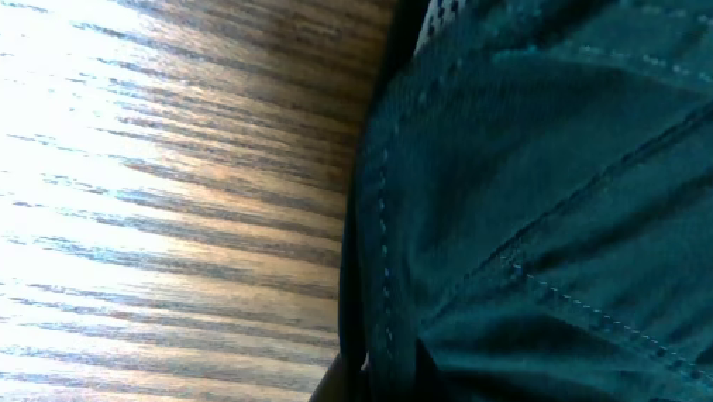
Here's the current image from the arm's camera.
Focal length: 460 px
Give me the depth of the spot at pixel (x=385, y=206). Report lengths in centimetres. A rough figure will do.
7 cm or so.

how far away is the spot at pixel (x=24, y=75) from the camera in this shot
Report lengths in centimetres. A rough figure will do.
Its depth is about 6 cm.

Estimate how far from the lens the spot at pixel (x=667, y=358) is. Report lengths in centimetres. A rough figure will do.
The spot at pixel (x=667, y=358) sits about 12 cm away.

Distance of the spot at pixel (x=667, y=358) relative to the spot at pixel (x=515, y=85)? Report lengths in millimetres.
About 105 mm, straight-line.

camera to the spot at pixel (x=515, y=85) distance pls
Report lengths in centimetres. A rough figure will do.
Roughly 7 cm.

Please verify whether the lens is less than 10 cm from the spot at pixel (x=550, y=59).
yes

